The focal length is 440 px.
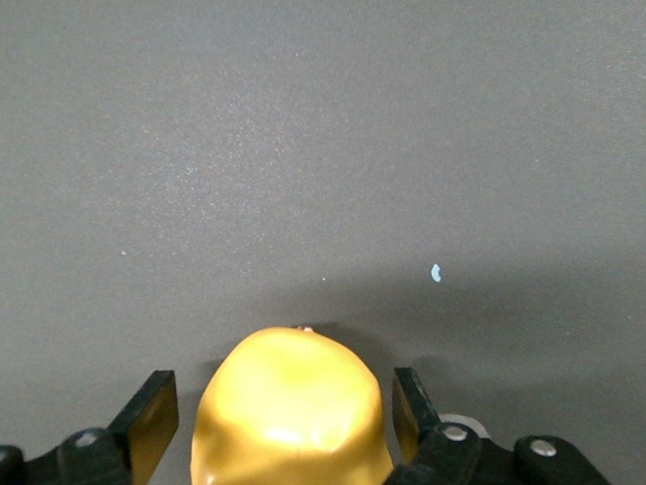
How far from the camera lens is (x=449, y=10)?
176 millimetres

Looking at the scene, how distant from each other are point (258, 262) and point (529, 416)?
0.123 meters

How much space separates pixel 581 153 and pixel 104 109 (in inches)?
7.69

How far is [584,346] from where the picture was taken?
0.564 ft

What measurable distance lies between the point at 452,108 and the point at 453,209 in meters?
0.040

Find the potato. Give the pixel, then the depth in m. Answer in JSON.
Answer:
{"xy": [288, 421], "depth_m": 0.126}

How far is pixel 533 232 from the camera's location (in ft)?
0.569

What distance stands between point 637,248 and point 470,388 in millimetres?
85

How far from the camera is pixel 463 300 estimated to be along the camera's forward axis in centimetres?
17.4

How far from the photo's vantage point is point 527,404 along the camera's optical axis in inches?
6.80

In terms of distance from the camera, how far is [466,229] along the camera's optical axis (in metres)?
0.174

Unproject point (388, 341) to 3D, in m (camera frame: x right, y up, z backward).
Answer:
(0.026, -0.039, -0.175)

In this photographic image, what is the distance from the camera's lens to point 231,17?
179mm

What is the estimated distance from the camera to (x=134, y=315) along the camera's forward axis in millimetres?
179

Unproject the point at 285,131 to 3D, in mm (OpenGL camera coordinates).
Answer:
(-15, 45, -178)

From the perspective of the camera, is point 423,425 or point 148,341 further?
point 148,341
